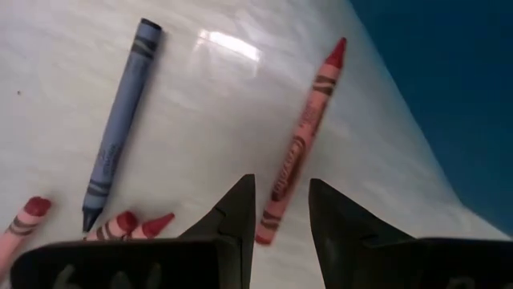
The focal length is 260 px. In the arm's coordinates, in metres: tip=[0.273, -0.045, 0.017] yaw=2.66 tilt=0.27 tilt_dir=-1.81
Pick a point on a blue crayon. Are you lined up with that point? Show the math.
Blue crayon: at (120, 128)
Where the gripper would land: (282, 189)
Gap right in the image ≈ -0.068 m
Gap up in the image ≈ 0.026 m
Image right, in the arm's axes = (cos(yaw), sin(yaw)) = (cos(2.66), sin(2.66)) = (-0.886, 0.463)
Image up, in the arm's axes = (-sin(yaw), cos(yaw)) = (-0.463, -0.886)
Move = gap right × image right + gap up × image up = -0.068 × (-0.886, 0.463) + 0.026 × (-0.463, -0.886) = (0.048, -0.055) m
Goal = tip + move = (0.273, -0.045) + (0.048, -0.055) = (0.321, -0.100) m
Distance to move = √(0.048² + (-0.055)²) = 0.073 m
Lined up (within 0.02 m)? 0.073 ≥ 0.02, so no
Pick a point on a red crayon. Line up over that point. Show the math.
Red crayon: at (303, 156)
Where the gripper would land: (282, 189)
Gap right in the image ≈ 0.008 m
Gap up in the image ≈ 0.014 m
Image right, in the arm's axes = (cos(yaw), sin(yaw)) = (cos(2.66), sin(2.66)) = (-0.886, 0.463)
Image up, in the arm's axes = (-sin(yaw), cos(yaw)) = (-0.463, -0.886)
Move = gap right × image right + gap up × image up = 0.008 × (-0.886, 0.463) + 0.014 × (-0.463, -0.886) = (-0.014, -0.009) m
Goal = tip + move = (0.273, -0.045) + (-0.014, -0.009) = (0.259, -0.054) m
Distance to move = √((-0.014)² + (-0.009)²) = 0.017 m
Already lined up (within 0.02 m)? 0.017 < 0.02, so yes
